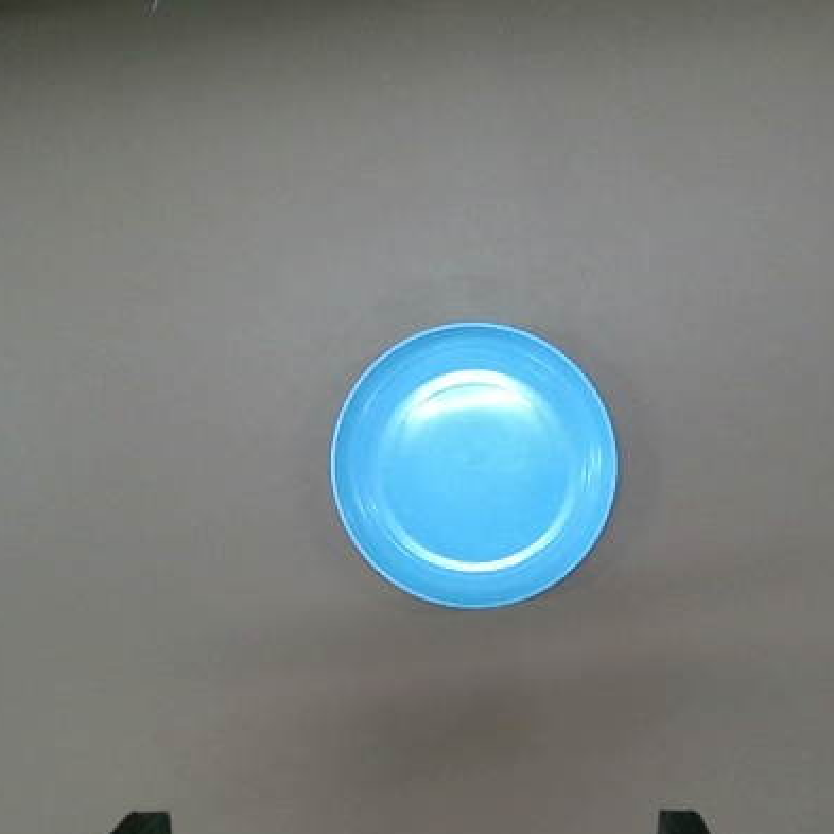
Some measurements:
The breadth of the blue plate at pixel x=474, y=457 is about 197 mm.
